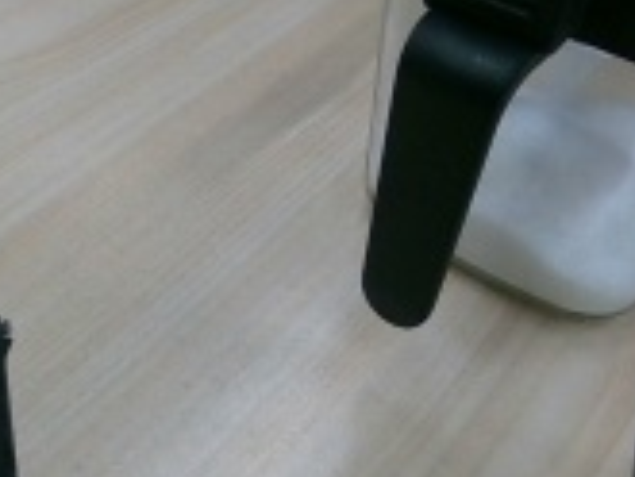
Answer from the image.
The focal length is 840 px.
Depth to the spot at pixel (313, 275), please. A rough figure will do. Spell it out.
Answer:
twenty centimetres
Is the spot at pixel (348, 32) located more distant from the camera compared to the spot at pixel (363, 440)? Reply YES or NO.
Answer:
YES
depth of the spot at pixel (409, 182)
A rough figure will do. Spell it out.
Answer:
fifteen centimetres
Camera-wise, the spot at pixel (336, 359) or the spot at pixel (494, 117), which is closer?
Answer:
the spot at pixel (494, 117)
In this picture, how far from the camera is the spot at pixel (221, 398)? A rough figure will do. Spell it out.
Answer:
seventeen centimetres
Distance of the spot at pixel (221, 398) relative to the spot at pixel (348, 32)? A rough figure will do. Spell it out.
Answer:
fourteen centimetres
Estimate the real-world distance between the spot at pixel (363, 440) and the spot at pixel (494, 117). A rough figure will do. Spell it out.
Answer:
seven centimetres
